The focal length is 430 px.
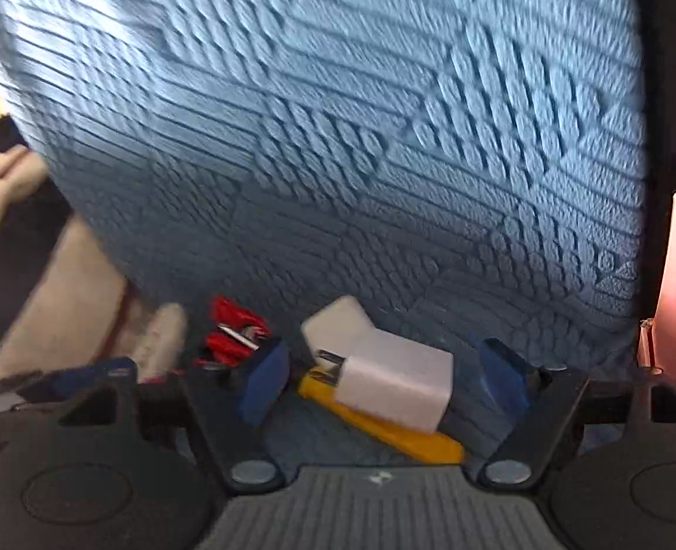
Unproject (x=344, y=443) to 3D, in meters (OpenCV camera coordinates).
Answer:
(0.002, 0.095, 0.232)

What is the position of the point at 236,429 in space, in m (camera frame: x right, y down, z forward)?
(-0.018, 0.027, 0.072)

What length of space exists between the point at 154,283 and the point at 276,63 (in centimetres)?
23.1

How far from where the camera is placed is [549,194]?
0.528ft

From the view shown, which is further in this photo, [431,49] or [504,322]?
[504,322]

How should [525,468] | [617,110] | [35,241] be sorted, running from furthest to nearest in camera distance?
1. [35,241]
2. [617,110]
3. [525,468]

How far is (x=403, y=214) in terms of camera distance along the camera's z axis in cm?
21.0

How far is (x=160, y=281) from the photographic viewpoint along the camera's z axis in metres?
0.33

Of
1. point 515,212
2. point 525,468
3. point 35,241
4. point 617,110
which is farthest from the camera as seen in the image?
point 35,241

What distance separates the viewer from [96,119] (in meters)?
0.23

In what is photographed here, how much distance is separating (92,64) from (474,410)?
0.922ft

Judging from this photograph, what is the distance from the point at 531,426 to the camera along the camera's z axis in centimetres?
6.8

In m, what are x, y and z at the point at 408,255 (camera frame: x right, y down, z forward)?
(0.038, -0.010, 0.233)

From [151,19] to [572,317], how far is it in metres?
0.26

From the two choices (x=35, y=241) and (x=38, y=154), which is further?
(x=35, y=241)

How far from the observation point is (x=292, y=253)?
0.27 meters

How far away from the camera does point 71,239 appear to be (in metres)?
0.31

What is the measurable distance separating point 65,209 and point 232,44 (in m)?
0.24

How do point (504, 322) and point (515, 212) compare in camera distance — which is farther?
point (504, 322)

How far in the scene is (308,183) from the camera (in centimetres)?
21.8

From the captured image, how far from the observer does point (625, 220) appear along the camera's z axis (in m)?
0.15

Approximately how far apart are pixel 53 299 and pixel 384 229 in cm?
26.3

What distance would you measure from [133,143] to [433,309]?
20.7 cm
